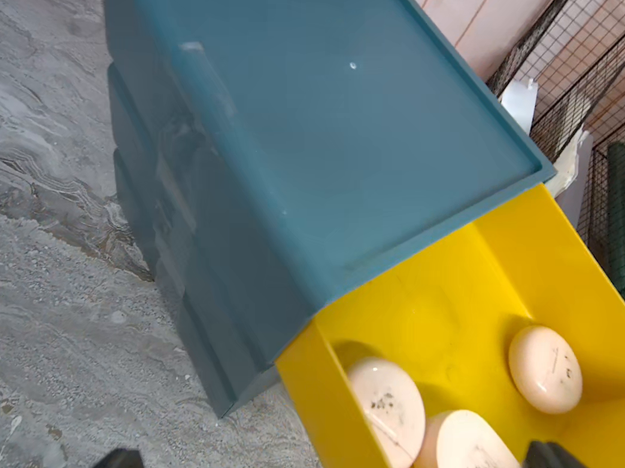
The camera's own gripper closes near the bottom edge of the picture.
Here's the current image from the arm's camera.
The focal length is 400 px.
Does the yellow drawer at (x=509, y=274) sit on the left-hand side of the gripper in this picture?
Nope.
